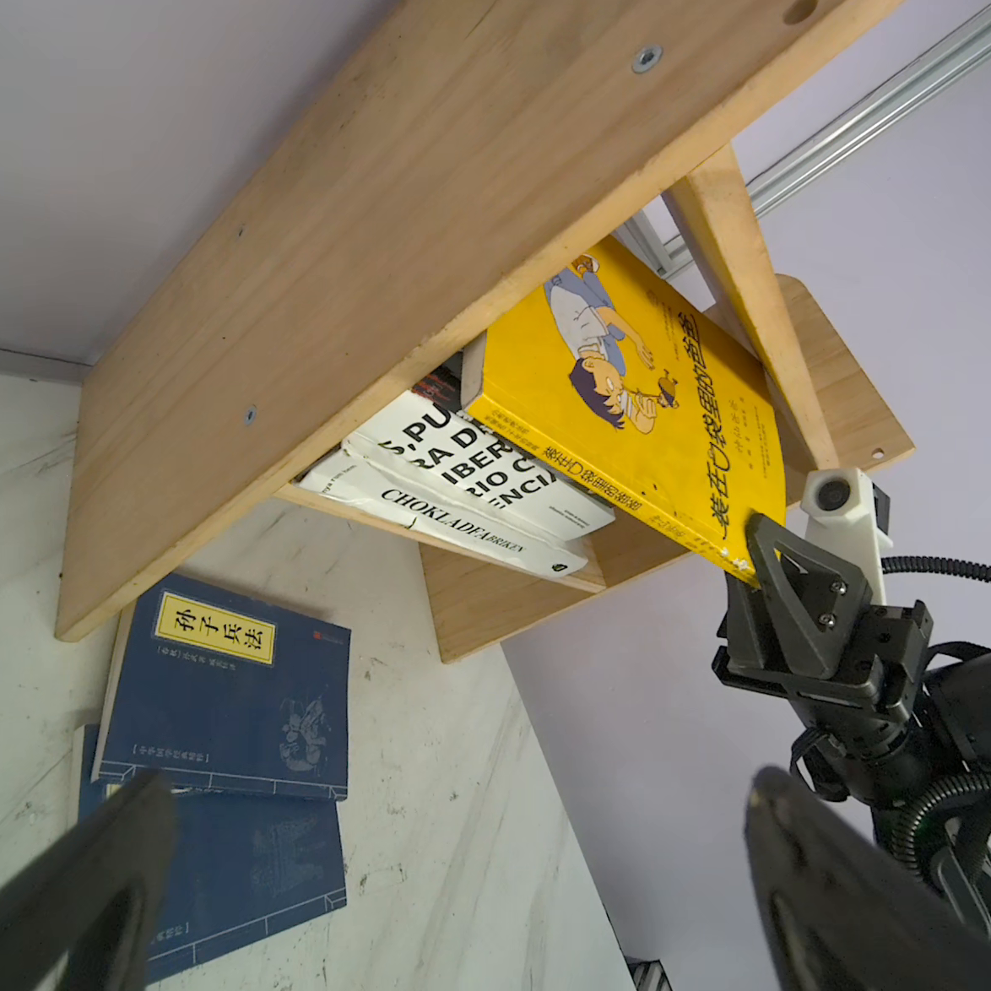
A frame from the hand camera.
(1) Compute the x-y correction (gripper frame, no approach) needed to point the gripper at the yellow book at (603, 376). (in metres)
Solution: right: 0.063 m / up: 0.012 m
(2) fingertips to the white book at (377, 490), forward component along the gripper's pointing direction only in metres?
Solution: 0.201 m
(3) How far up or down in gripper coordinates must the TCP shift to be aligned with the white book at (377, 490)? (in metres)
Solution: down: 0.050 m
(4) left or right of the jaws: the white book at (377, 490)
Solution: left
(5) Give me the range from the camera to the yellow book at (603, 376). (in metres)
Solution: 0.251 m
